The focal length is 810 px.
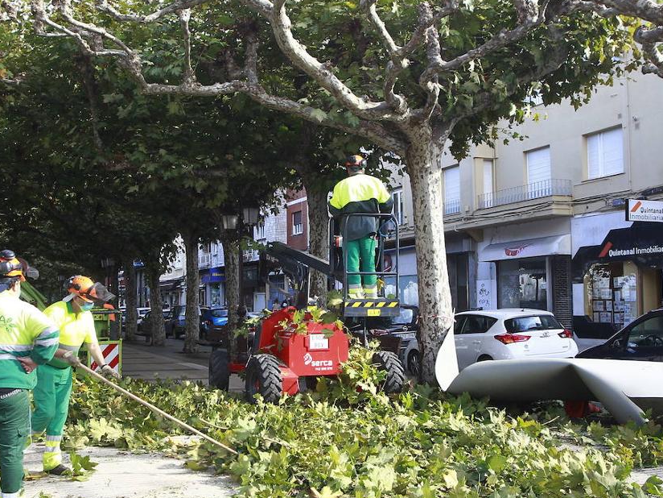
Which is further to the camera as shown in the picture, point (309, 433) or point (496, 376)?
point (496, 376)

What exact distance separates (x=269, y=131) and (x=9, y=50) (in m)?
4.98

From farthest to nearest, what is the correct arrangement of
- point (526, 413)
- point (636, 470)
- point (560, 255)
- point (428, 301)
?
point (560, 255)
point (428, 301)
point (526, 413)
point (636, 470)

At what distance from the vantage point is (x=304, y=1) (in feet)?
43.7

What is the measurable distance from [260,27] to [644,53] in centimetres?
624

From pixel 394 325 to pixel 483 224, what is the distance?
12088mm

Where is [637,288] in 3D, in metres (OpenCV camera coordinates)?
(8.91, 1.13, 23.94)

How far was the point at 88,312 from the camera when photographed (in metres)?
7.66

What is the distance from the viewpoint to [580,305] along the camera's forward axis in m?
26.0

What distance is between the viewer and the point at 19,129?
16.6 m

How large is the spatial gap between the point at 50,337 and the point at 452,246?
28.0m

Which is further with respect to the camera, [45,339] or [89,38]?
[89,38]

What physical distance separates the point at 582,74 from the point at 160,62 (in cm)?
683

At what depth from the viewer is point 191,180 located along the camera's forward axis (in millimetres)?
14625

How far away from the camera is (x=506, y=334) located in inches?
578

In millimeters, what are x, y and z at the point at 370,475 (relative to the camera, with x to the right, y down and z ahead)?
(281, 1638, 5919)

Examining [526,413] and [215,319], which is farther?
[215,319]

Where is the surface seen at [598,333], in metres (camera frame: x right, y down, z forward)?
(7.84, 2.47, 24.18)

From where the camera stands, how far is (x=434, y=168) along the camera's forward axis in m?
12.0

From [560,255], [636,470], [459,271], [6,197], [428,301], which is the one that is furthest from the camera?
[459,271]

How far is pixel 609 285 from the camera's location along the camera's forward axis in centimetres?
2502

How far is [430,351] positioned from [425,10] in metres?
4.68

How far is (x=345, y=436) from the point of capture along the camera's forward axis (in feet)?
24.9
